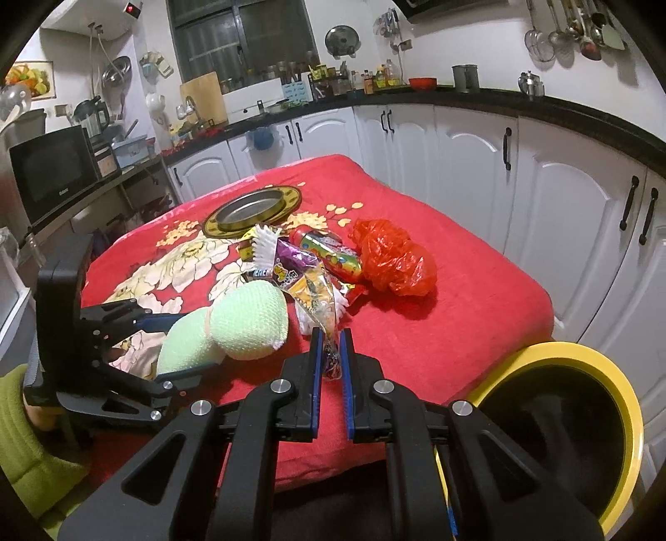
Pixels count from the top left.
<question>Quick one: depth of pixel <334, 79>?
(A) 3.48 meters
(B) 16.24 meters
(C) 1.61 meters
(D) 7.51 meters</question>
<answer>C</answer>
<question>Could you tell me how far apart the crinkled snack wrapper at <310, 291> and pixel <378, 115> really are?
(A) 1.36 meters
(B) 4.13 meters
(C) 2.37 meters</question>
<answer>A</answer>
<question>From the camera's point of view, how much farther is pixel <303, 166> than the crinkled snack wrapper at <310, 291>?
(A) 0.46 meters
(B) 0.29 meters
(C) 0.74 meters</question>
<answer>A</answer>
